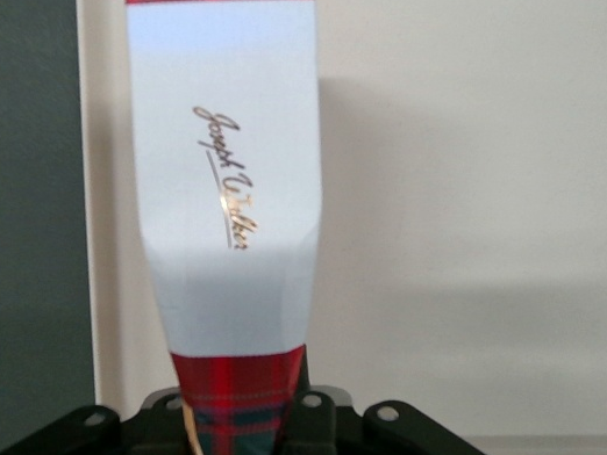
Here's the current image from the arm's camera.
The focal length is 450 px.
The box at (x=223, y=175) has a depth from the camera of 87 mm.
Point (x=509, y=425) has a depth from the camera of 240 mm.
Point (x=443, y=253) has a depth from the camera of 227 mm.
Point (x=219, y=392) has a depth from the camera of 94 mm.
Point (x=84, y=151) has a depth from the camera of 206 mm.
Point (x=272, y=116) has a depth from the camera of 85 mm.
